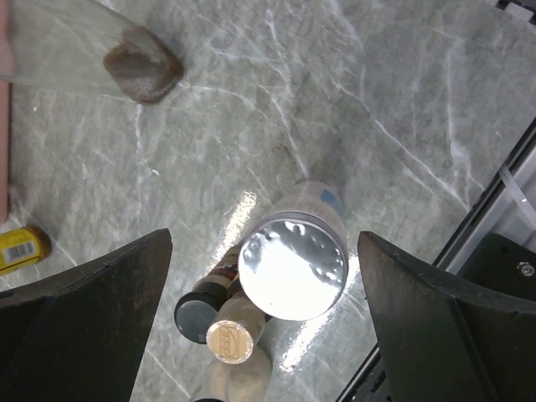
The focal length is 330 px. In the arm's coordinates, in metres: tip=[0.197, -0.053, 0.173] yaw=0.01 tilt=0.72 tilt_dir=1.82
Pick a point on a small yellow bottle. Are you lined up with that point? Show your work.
Small yellow bottle: pixel (25, 246)
Spot straight below the gripper: (271, 230)
Offset right in the picture: about -0.296 m
Offset up in the picture: about -0.067 m
Picture right, in the arm's axes = (cos(yaw), sin(yaw)) = (cos(0.01), sin(0.01)) = (1.000, 0.010)
Picture up, in the arm's axes = (-sin(yaw), cos(yaw)) = (-0.010, 1.000)
Move = offset right * picture right + offset up * picture up = -0.296 * (1.000, 0.010) + (-0.067) * (-0.010, 1.000) = (-0.295, -0.070) m
Goal = tip + move = (0.197, -0.053) + (-0.295, -0.070) = (-0.098, -0.123) m
Length of the move = sqrt((-0.295)^2 + (-0.070)^2) = 0.303 m
Lined up (within 0.02 m)? 0.303 >= 0.02, so no
